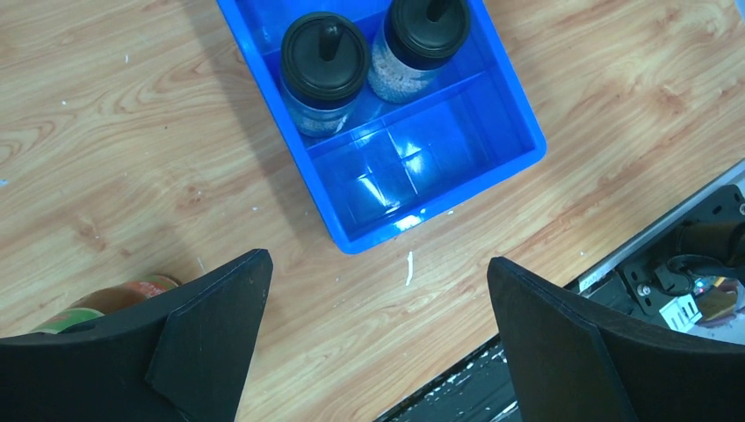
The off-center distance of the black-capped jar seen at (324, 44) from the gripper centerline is 3.5 cm left.
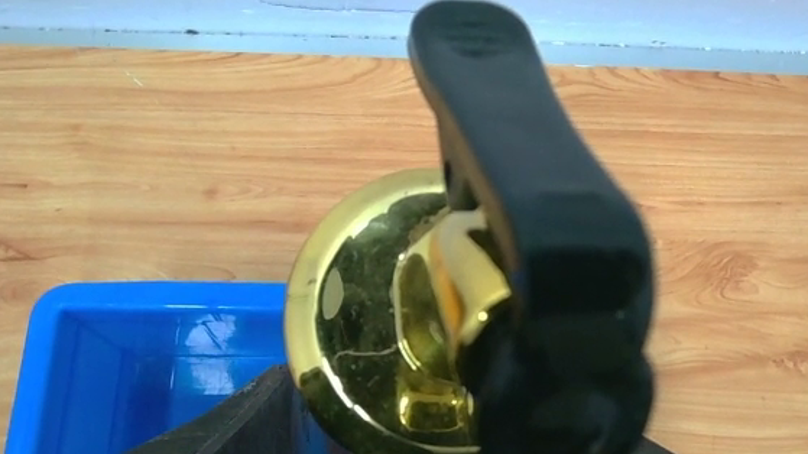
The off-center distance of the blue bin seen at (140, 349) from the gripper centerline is 13.8 cm left.
